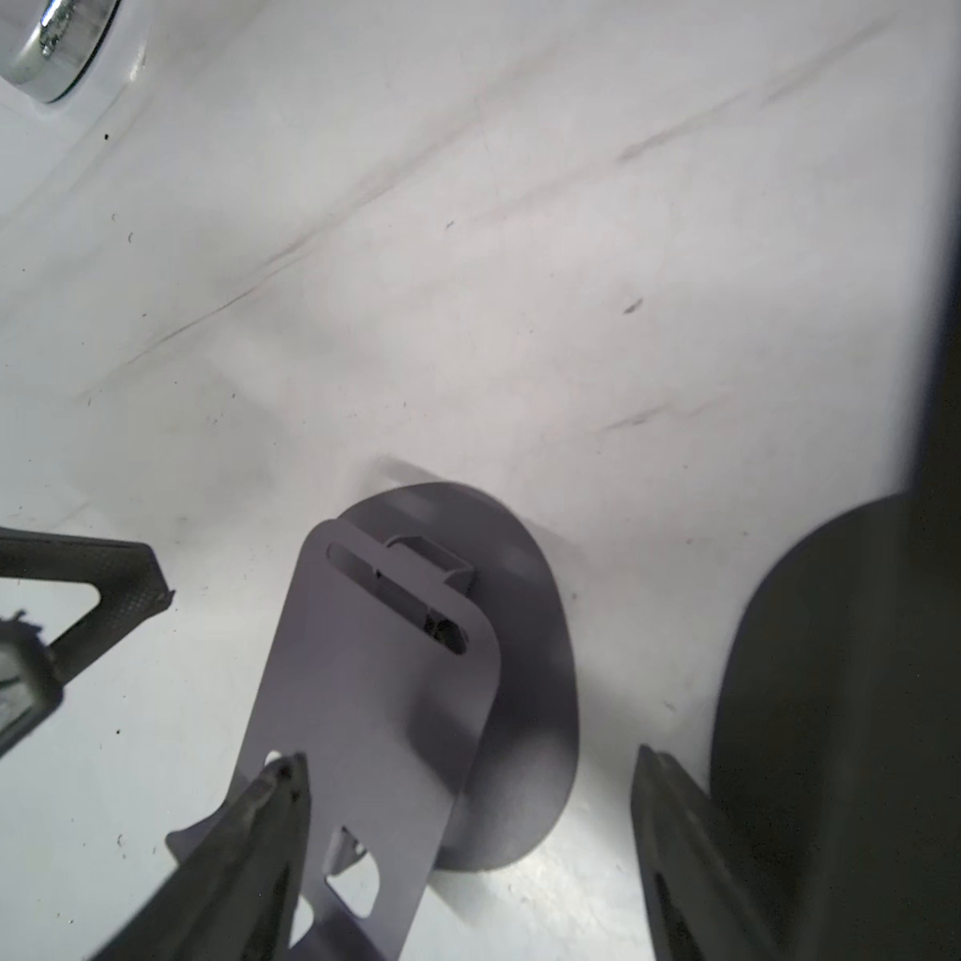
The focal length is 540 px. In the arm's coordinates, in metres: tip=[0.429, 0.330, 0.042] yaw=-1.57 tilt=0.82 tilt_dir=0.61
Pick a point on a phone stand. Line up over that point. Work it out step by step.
Phone stand: pixel (383, 706)
Where the gripper would land: (523, 754)
Gap right in the image ~ -0.023 m
Gap up in the image ~ 0.009 m
Image right, in the arm's axes = (cos(yaw), sin(yaw)) = (cos(-1.57), sin(-1.57)) = (0.001, -1.000)
Image up, in the arm's axes = (-sin(yaw), cos(yaw)) = (1.000, 0.001)
Move = gap right * image right + gap up * image up = -0.023 * (0.001, -1.000) + 0.009 * (1.000, 0.001) = (0.009, 0.023) m
Goal = tip + move = (0.429, 0.330) + (0.009, 0.023) = (0.438, 0.353) m
Distance to move = sqrt(0.009**2 + 0.023**2) = 0.025 m
Lined up to begin with (within 0.02 m)? 0.025 >= 0.02, so no
